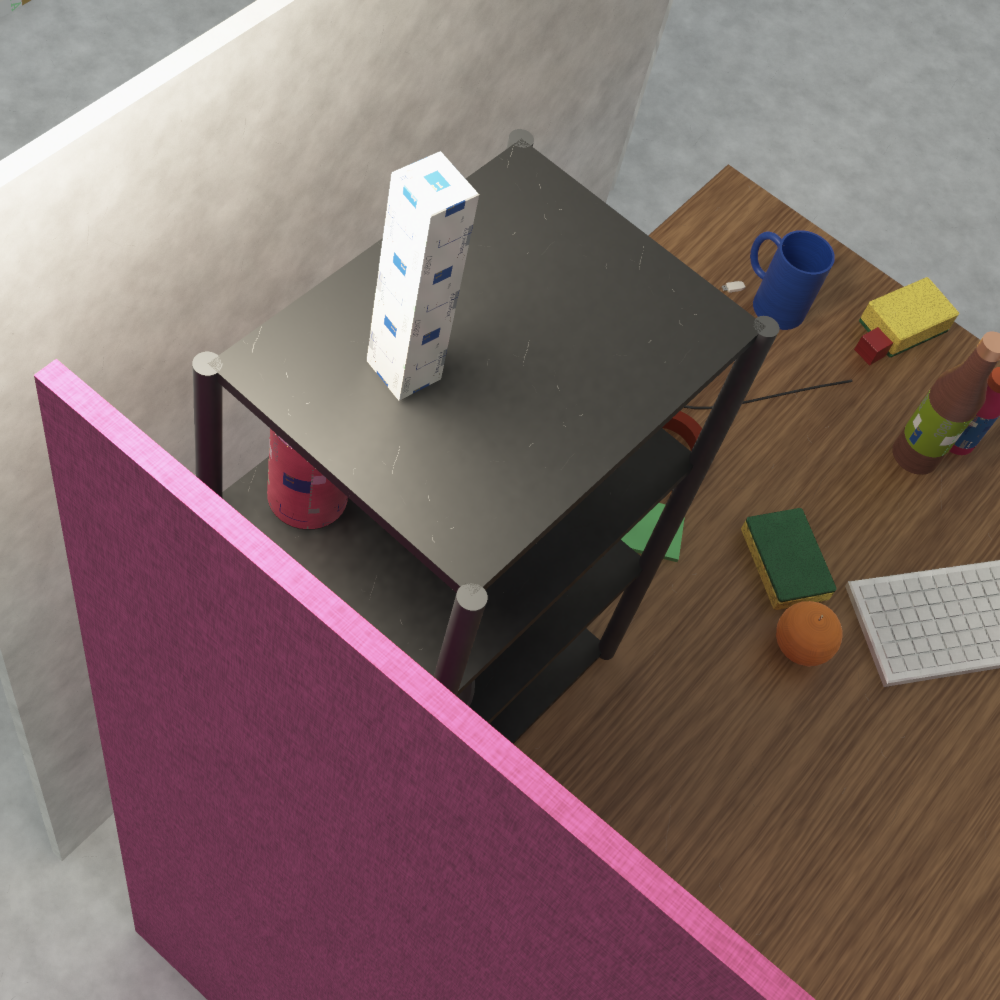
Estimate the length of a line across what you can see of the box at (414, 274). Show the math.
Physical span ≈ 5.5 cm
Edge pixels: (379, 270), (460, 281)
Span in the image = sqrt((460 - 379)^2 + (281 - 270)^2) = 82 px
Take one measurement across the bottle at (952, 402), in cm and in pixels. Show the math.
Physical span ≈ 5.9 cm
Edge pixels: (932, 387), (973, 417)
Span in the image = sqrt((973 - 932)^2 + (417 - 387)^2) = 51 px
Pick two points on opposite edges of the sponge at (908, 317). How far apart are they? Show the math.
Physical span ≈ 7.6 cm
Edge pixels: (896, 290), (920, 343)
Span in the image = sqrt((920 - 896)^2 + (343 - 290)^2) = 58 px
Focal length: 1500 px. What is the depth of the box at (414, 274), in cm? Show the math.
Depth = focal length * physical span / span in the image = 1500 * 5.5 / 82 = 100.6 cm
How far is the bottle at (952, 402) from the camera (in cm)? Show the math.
Depth = focal length * physical span / span in the image = 1500 * 5.9 / 51 = 173.5 cm
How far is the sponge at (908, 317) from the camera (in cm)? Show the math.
Depth = focal length * physical span / span in the image = 1500 * 7.6 / 58 = 196.6 cm
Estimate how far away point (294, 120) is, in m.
1.41
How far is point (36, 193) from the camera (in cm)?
117.0
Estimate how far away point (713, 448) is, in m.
1.29
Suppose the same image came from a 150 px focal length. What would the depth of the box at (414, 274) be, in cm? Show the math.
Depth = focal length * physical span / span in the image = 150 * 5.5 / 82 = 10.1 cm
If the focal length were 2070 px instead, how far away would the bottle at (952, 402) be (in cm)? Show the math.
Depth = focal length * physical span / span in the image = 2070 * 5.9 / 51 = 239.5 cm
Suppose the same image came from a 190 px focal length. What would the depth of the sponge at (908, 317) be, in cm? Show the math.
Depth = focal length * physical span / span in the image = 190 * 7.6 / 58 = 24.9 cm
